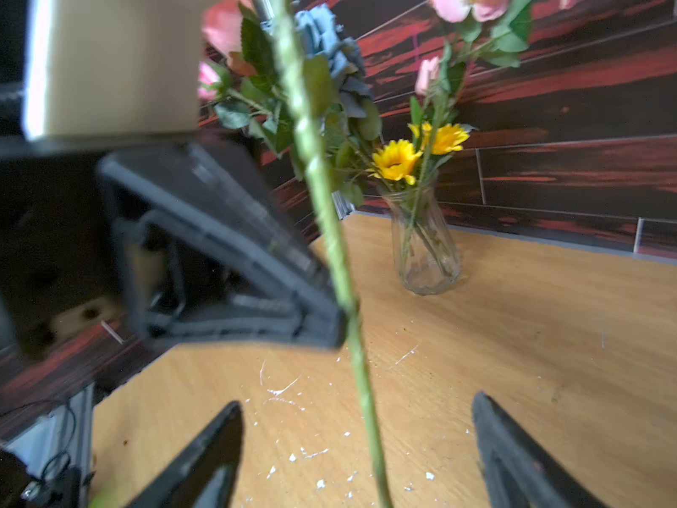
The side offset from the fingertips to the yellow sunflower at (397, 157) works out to 5.8 centimetres right.
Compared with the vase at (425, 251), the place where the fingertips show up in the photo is lower.
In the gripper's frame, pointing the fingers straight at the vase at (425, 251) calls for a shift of 11.0 centimetres right and 11.0 centimetres down.
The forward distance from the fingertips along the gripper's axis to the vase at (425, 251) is 33.6 centimetres.
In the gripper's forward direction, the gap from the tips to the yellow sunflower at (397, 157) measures 34.6 centimetres.
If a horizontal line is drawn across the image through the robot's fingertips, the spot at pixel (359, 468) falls below it.
